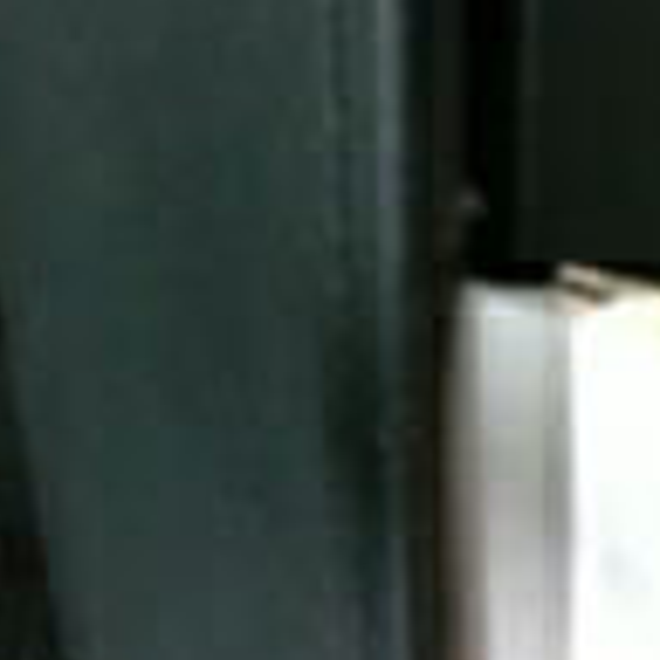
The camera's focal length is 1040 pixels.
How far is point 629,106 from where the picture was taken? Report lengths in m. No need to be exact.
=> roughly 0.07 metres
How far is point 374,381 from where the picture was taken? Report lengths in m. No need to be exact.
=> roughly 0.07 metres
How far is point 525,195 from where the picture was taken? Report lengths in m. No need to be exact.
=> roughly 0.06 metres
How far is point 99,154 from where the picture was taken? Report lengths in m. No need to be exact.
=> roughly 0.11 metres
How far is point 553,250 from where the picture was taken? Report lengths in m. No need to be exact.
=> roughly 0.07 metres
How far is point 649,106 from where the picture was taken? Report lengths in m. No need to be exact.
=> roughly 0.07 metres
